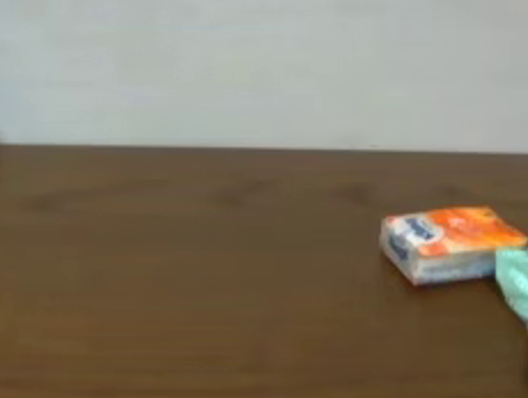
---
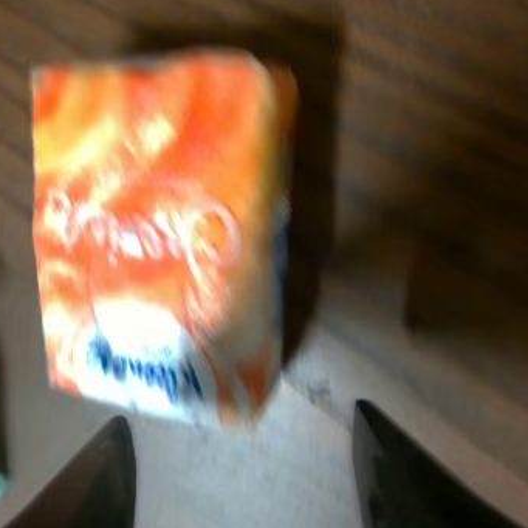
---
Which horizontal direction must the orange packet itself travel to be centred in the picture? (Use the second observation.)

right

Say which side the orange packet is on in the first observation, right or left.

right

